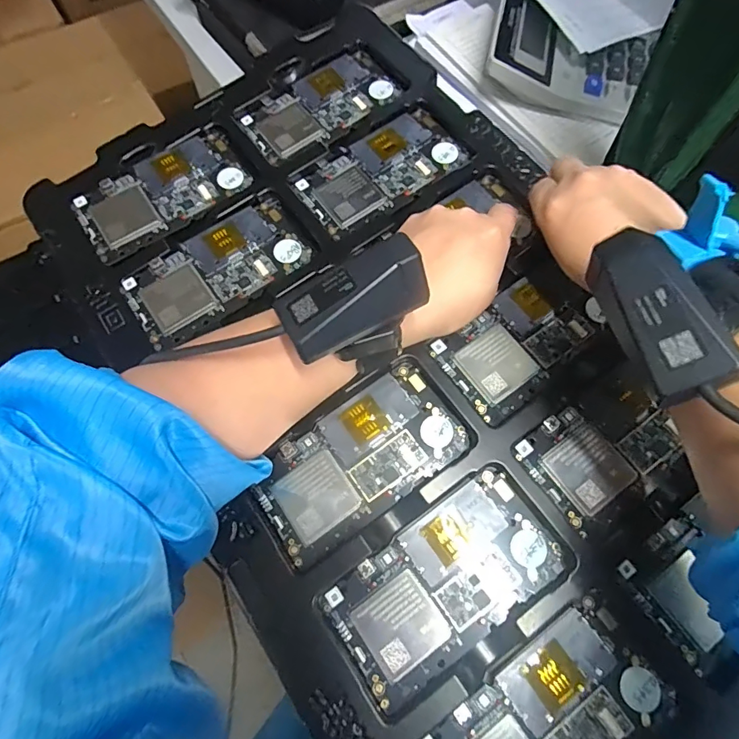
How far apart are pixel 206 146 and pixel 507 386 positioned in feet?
0.978

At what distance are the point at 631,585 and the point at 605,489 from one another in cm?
5.2

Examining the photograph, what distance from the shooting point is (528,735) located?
0.225 meters

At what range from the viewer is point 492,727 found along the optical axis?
228mm

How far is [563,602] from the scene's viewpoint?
0.794ft

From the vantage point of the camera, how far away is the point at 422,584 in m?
0.250

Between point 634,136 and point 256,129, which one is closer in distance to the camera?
point 634,136

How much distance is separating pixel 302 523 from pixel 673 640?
0.686 ft

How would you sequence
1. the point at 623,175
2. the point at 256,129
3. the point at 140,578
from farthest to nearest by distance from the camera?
the point at 256,129
the point at 623,175
the point at 140,578

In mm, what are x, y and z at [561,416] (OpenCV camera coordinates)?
(120, 30, 280)

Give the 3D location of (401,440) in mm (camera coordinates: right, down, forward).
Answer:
(20, 44, 279)

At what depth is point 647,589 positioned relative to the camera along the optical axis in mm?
248

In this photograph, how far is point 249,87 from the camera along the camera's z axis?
0.371 m

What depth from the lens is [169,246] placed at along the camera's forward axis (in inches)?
12.90

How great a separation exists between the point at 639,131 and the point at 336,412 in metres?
0.253

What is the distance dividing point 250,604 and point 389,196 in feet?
0.941

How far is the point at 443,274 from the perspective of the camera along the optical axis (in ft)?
0.835

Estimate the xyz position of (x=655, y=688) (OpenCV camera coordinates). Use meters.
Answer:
(0.148, 0.165, 0.231)

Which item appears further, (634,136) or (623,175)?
(634,136)

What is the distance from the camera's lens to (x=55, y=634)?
16.1 cm

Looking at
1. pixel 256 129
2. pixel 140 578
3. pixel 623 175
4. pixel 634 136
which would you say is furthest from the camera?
pixel 256 129

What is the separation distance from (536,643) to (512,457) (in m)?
0.098
